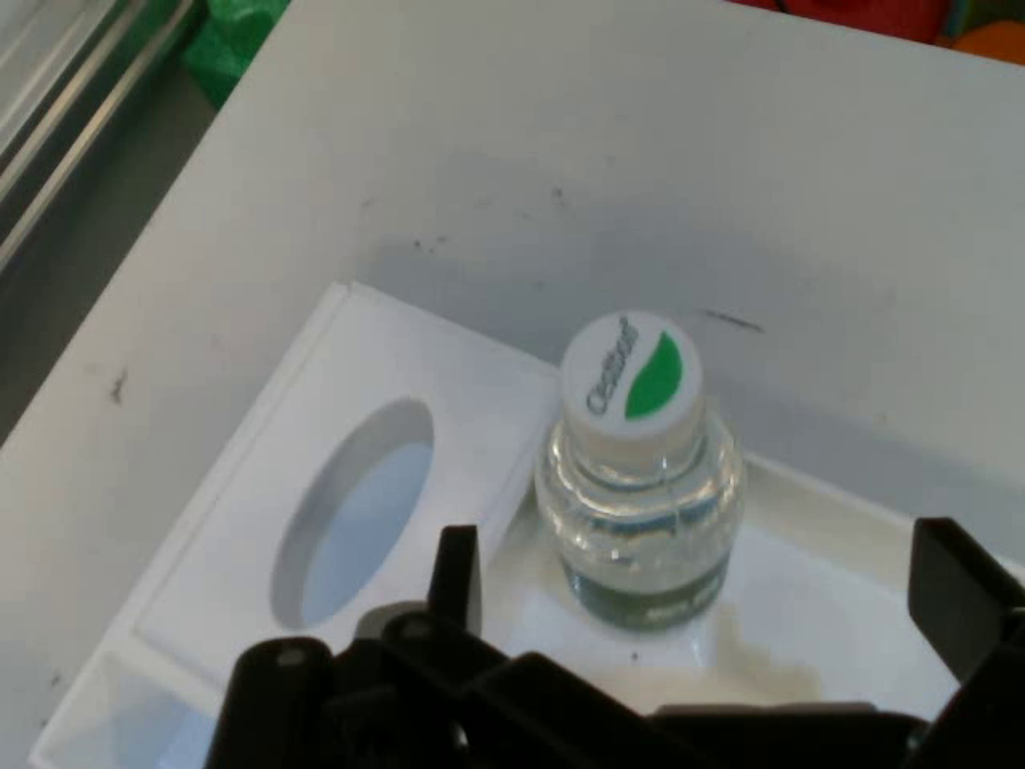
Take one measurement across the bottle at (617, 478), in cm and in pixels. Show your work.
Real size: about 6.0 cm
Edges: (541, 511), (730, 432)
Apparent size = sqrt((730 - 541)^2 + (511 - 432)^2) = 205 px
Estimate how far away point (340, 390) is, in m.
0.358
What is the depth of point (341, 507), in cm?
40.8
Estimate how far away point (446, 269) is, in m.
0.465
